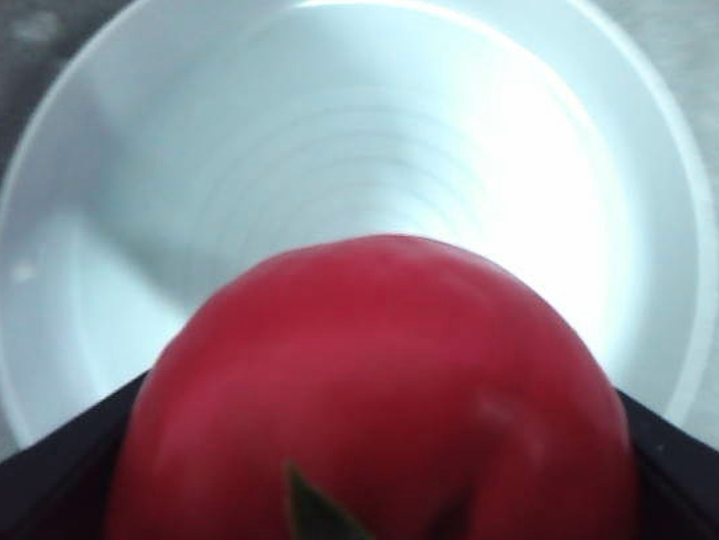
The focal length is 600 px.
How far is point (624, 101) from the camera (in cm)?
15.9
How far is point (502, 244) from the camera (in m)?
0.171
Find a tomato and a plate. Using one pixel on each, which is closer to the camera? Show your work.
Tomato: at (388, 364), depth ≈ 6.7 cm
Plate: at (325, 82), depth ≈ 15.8 cm
Depths: 6.7 < 15.8
Closer: tomato
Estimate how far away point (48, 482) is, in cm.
7.8
